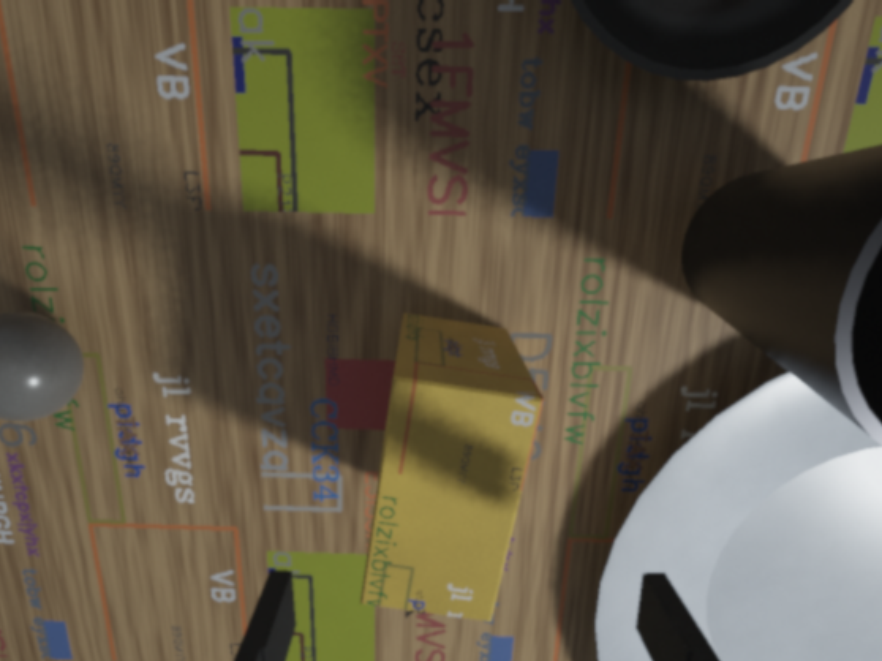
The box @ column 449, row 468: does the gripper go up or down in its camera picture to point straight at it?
Up
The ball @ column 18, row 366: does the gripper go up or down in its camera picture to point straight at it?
Up
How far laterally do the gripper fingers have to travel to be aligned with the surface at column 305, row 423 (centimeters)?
Left by 5.8 cm
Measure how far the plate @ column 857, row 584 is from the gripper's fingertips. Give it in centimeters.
Around 21.6 cm
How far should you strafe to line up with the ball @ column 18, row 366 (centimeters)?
Left by 14.6 cm
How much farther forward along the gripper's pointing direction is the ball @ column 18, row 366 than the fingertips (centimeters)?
Around 7.0 cm
